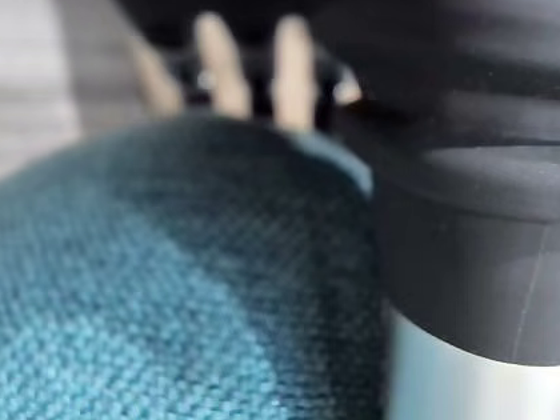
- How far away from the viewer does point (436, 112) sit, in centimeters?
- I'd estimate 5.9 cm.
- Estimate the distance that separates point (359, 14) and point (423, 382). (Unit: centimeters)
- Close to 6.1 cm.
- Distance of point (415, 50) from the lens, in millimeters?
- That's 56 mm.
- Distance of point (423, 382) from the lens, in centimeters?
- The camera is 7.0 cm from point (423, 382).
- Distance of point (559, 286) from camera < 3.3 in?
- Yep
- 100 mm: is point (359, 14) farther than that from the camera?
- Nope
